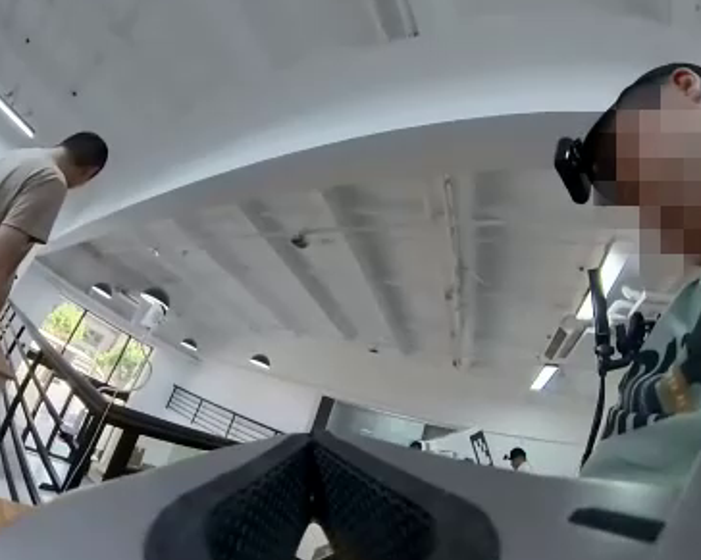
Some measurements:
As seen in the photo, which lies farther from the camera: pixel column 210, row 278 or pixel column 264, row 345?
a) pixel column 210, row 278
b) pixel column 264, row 345

b

What is the distance between the camera and pixel column 62, row 389?
a) 5.07 m
b) 1.12 m
c) 2.38 m
d) 0.52 m

a

Tell me the distance from the viewpoint to pixel column 559, row 333.
a) 3.07 m
b) 5.04 m

a

Nearer to camera: pixel column 347, row 297, or pixel column 544, row 201?
a) pixel column 347, row 297
b) pixel column 544, row 201

b

So how far away from us is pixel column 89, row 283 in this picture?
a) 12.14 m
b) 2.67 m
c) 1.25 m
d) 5.69 m

d

Could you tell me how far apart pixel column 210, row 278 and pixel column 347, row 297 really are?
a) 9.15 m
b) 15.59 m
c) 3.15 m
d) 5.37 m

c

